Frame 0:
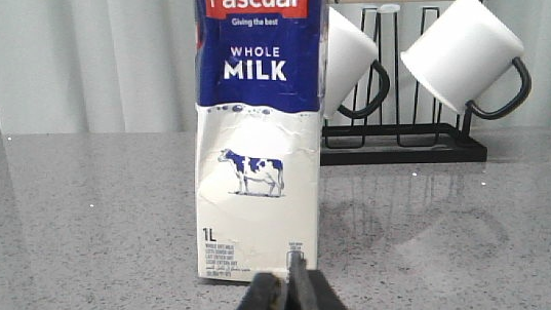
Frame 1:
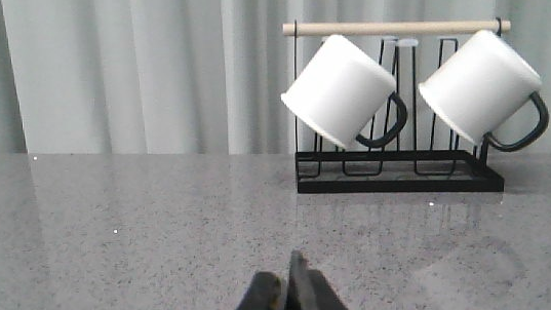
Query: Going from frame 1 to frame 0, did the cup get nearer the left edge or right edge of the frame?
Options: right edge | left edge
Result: right edge
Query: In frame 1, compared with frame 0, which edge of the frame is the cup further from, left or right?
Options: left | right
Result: right
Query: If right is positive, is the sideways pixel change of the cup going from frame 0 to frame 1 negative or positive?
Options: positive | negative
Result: negative
